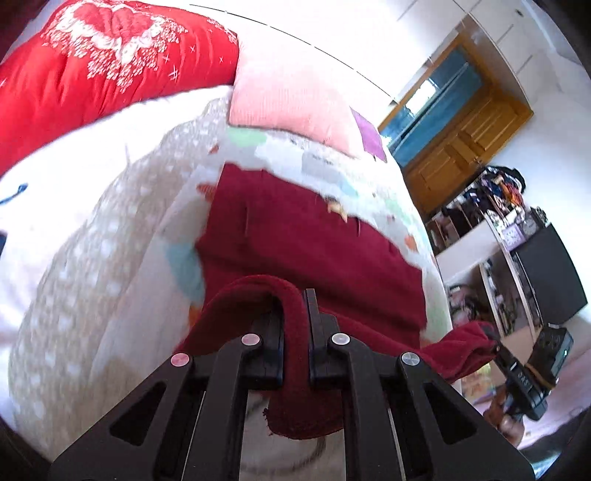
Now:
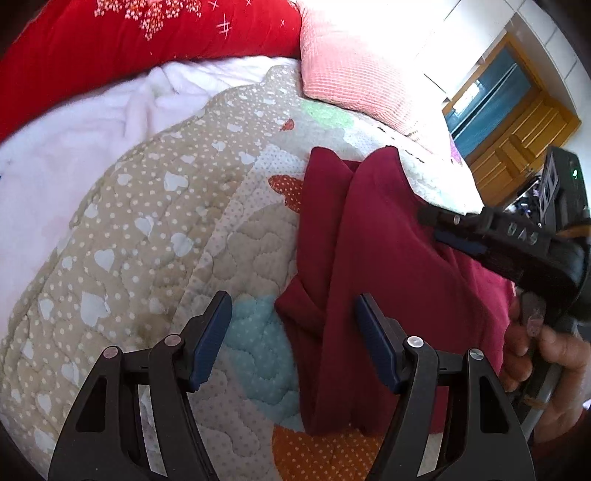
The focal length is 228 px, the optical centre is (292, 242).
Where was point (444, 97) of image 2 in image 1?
[390, 99]
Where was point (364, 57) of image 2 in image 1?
[277, 87]
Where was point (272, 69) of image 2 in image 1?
[209, 103]
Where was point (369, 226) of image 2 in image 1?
[246, 206]
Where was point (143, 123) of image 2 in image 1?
[125, 155]
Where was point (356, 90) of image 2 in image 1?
[269, 115]
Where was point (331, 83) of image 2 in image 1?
[249, 112]
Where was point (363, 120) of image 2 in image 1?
[277, 136]
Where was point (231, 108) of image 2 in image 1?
[177, 141]
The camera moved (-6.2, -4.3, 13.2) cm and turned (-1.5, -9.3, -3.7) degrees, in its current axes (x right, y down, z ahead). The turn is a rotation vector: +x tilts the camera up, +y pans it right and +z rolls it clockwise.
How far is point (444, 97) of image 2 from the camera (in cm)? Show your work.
In image 1: (390, 99)
Lens distortion: too large to triangulate
Estimated depth ~ 129.7 cm
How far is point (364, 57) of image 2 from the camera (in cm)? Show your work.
In image 1: (277, 87)
Lens distortion: too large to triangulate
Estimated depth ~ 26.7 cm
